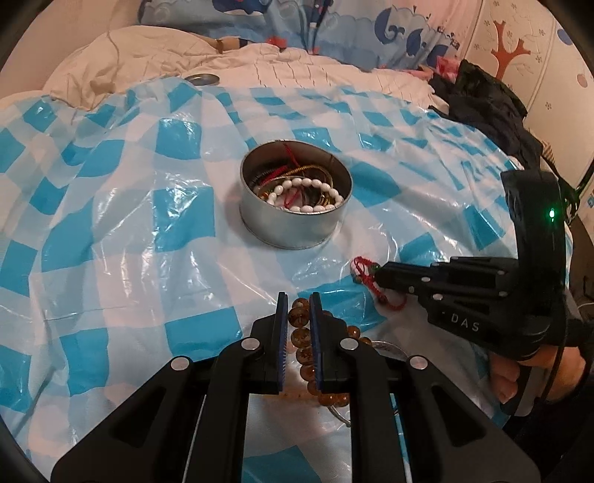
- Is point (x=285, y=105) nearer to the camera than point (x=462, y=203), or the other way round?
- point (x=462, y=203)
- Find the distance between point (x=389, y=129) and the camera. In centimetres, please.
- about 40.8 centimetres
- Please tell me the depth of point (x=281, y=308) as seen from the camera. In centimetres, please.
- about 10.4 centimetres
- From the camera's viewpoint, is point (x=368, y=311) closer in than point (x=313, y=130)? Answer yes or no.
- yes
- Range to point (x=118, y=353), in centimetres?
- about 11.2 centimetres
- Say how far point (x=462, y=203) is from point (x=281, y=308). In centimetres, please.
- about 25.1 centimetres
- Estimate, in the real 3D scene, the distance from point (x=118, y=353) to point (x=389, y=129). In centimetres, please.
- about 54.0 centimetres
